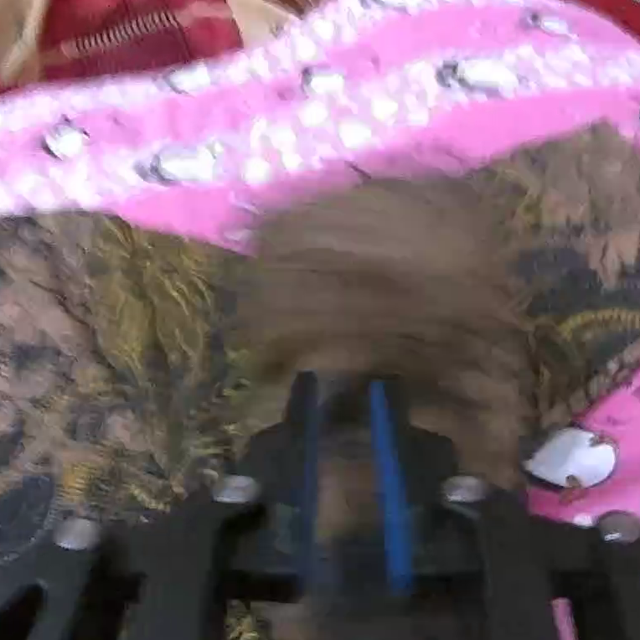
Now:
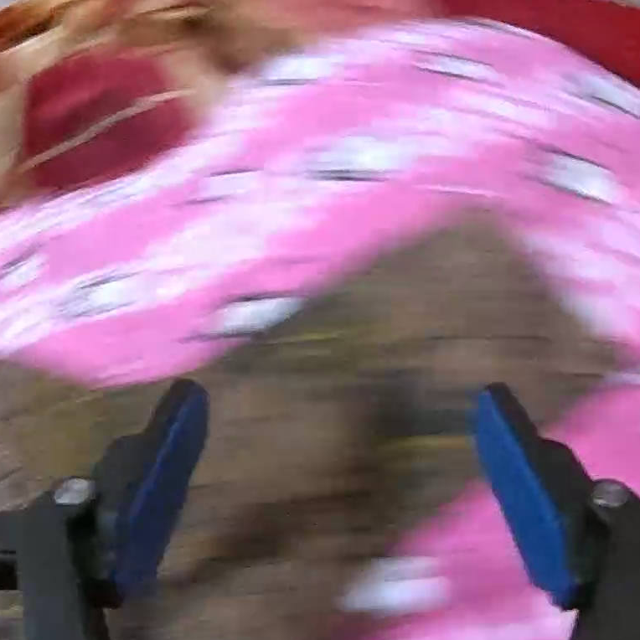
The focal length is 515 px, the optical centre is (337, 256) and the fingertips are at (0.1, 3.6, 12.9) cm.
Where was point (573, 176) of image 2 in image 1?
out of view
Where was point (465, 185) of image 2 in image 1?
[579, 109]
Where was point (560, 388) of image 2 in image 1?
out of view
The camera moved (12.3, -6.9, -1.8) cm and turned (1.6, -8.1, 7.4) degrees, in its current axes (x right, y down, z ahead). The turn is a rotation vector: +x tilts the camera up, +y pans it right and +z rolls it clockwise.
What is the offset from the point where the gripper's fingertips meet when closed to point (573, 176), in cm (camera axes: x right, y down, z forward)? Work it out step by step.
Match in image 1: out of view, so can't triangulate
Depth by eye ≈ 28.4 cm
Right of the camera ≈ 14.2 cm
Down from the camera ≈ -4.8 cm
Offset = (right, down, depth) - fingertips = (14.2, -4.8, 28.4) - (0.1, 3.6, 12.9) = (14.1, -8.4, 15.5) cm
Between the fingers? no
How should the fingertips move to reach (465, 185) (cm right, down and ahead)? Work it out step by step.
Match in image 1: (579, 109)
Lens distortion: too large to triangulate
Depth by eye ≈ 28.2 cm
Right of the camera ≈ 7.2 cm
Down from the camera ≈ -4.0 cm
Offset = (right, down, depth) - fingertips = (7.2, -4.0, 28.2) - (0.1, 3.6, 12.9) = (7.1, -7.6, 15.3) cm
Between the fingers? no
